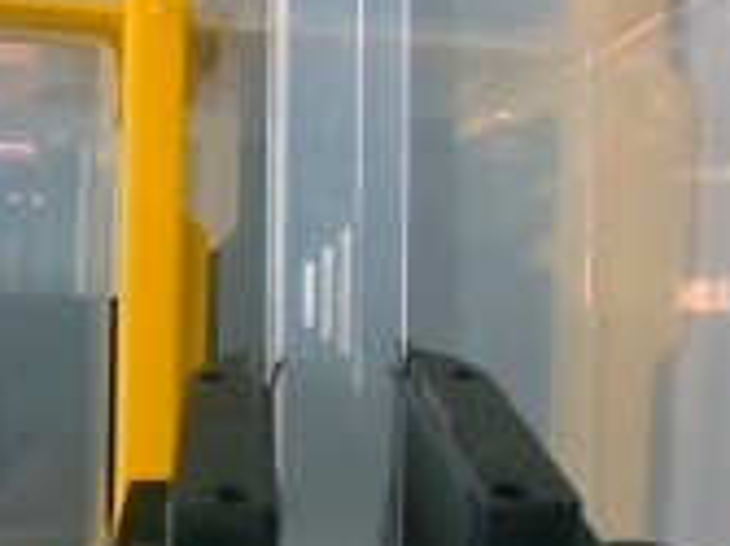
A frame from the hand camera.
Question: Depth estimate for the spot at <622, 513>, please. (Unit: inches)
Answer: 8 in

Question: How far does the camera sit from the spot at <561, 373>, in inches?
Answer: 8 in

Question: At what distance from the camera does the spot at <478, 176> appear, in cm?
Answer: 19 cm

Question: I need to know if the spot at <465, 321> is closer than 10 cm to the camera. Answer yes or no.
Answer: no

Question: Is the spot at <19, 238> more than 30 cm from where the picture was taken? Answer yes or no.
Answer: no

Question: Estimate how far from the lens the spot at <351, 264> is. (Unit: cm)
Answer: 9 cm

